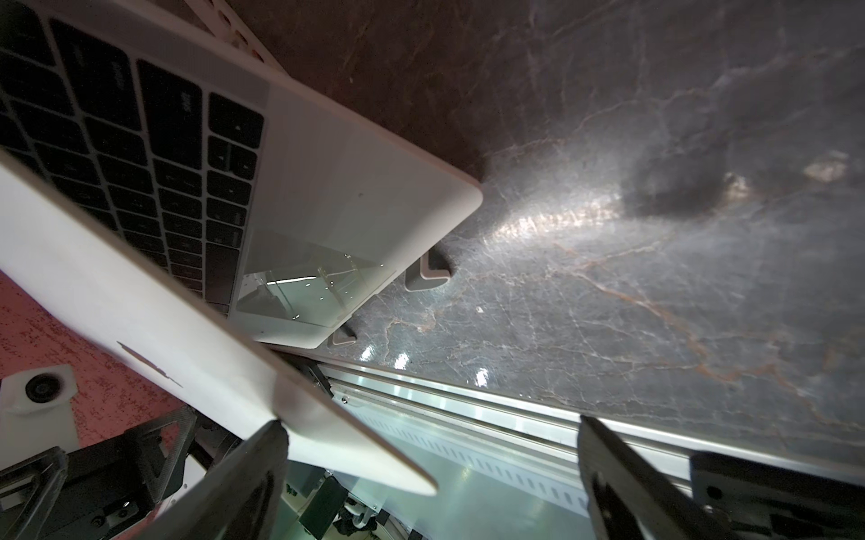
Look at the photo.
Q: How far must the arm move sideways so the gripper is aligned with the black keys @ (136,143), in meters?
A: Measured left/right from the fingertips, the black keys @ (136,143) sits 0.113 meters left.
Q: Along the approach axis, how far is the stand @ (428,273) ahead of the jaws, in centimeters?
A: The approach depth from the fingertips to the stand @ (428,273) is about 10.2 centimeters.
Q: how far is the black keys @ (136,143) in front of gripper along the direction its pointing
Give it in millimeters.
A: The approach depth from the fingertips to the black keys @ (136,143) is about 60 millimeters.
